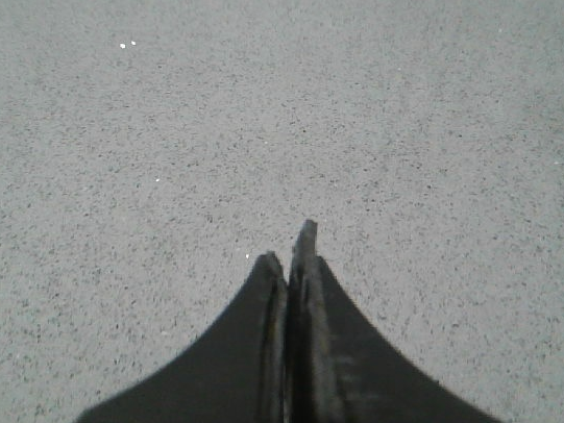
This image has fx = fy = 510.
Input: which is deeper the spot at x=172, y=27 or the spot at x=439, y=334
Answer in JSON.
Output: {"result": "spot at x=172, y=27"}
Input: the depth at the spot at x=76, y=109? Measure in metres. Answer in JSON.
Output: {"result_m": 0.490}
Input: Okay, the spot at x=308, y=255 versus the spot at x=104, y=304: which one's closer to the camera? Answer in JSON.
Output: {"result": "spot at x=308, y=255"}
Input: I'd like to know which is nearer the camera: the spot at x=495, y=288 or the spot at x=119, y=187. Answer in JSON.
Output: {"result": "spot at x=495, y=288"}
